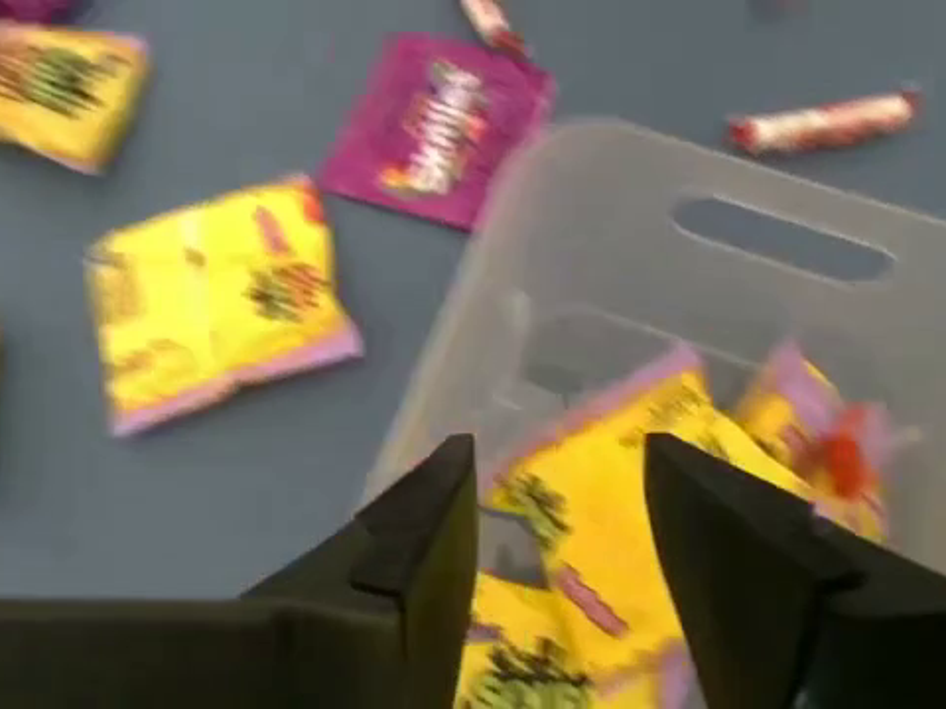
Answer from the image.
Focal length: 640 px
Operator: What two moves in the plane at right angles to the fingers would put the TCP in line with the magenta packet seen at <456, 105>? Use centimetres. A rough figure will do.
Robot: Roughly 3 cm to the left and 6 cm up.
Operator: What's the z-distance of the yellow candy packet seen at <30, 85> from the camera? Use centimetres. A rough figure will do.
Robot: Approximately 22 cm.
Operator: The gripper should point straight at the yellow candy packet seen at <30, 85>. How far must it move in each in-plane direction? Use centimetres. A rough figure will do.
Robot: Move 18 cm to the left and 7 cm up to align with the yellow candy packet seen at <30, 85>.
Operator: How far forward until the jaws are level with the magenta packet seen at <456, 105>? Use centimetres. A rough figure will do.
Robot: 17 cm forward.
